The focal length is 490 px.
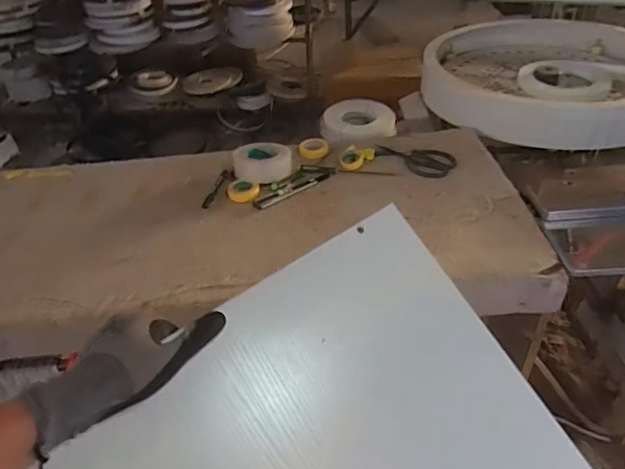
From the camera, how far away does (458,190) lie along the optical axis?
3.307 ft

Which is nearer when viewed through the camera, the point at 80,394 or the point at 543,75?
the point at 80,394

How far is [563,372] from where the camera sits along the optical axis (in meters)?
1.797

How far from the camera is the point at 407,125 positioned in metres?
1.388

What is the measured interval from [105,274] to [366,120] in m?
2.125

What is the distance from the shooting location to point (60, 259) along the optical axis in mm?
877

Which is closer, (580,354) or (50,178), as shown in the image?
(50,178)

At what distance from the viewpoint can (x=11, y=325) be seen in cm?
80.2

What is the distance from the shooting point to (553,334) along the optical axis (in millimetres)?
1839

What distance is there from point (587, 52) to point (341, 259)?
4.538 feet

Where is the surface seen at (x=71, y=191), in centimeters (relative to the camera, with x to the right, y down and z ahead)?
(-53.8, -9.6, 110.4)

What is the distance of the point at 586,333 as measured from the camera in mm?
1630

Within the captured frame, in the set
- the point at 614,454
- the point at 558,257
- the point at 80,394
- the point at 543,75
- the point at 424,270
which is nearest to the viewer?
the point at 80,394

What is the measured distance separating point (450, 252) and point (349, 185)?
0.289 meters

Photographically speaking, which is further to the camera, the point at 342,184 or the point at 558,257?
the point at 342,184

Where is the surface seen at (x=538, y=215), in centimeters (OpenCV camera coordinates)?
(44.2, -3.6, 96.4)

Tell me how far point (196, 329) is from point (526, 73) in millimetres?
1279

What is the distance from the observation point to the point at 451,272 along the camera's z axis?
2.710 feet

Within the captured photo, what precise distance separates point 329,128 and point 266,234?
192.6cm

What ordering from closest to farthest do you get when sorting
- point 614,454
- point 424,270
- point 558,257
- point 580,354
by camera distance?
point 424,270, point 558,257, point 614,454, point 580,354

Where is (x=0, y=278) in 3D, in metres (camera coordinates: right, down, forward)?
(-0.539, 0.076, 0.854)

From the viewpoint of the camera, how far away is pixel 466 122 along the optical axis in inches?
54.26

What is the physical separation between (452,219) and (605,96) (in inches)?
27.45
